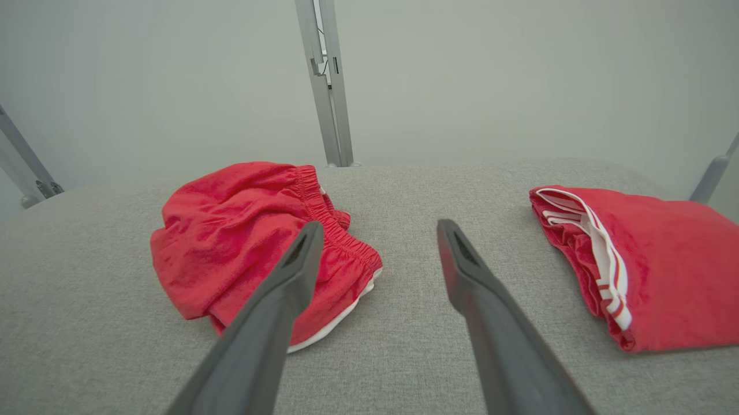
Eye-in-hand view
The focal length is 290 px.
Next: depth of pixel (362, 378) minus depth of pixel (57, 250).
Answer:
-146 mm
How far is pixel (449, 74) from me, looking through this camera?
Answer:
639 mm
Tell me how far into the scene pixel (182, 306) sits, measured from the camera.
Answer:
196 mm
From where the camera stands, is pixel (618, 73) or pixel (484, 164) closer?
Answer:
pixel (484, 164)
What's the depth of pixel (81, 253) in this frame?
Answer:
328 mm
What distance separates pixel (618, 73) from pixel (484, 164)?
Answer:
452 mm
